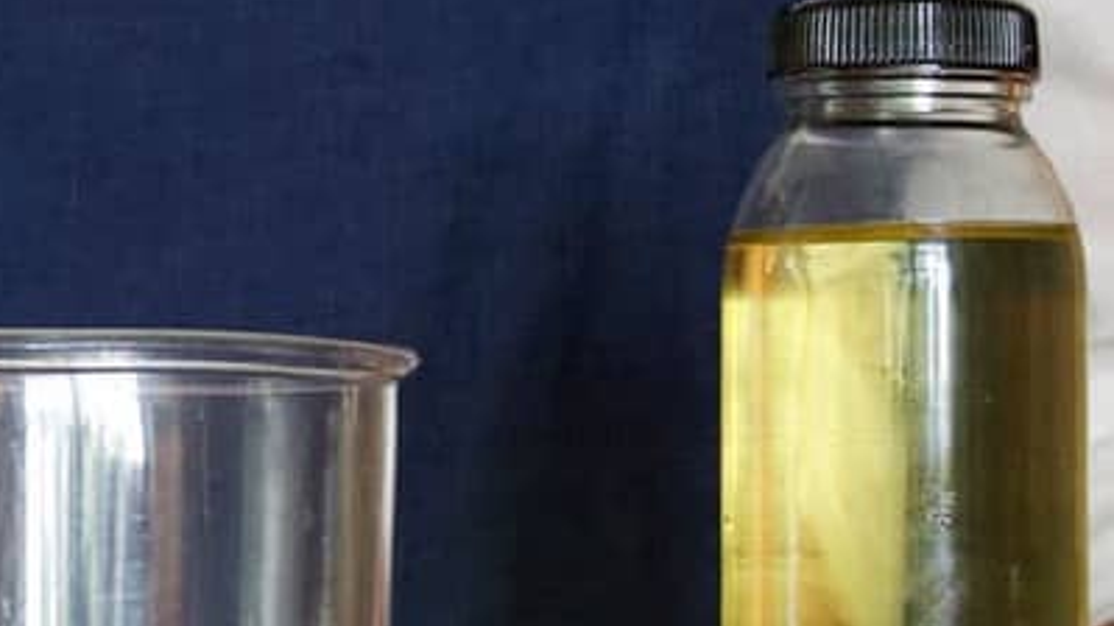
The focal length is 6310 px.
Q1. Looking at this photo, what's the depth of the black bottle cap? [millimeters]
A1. 957 mm

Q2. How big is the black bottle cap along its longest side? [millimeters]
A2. 40 mm

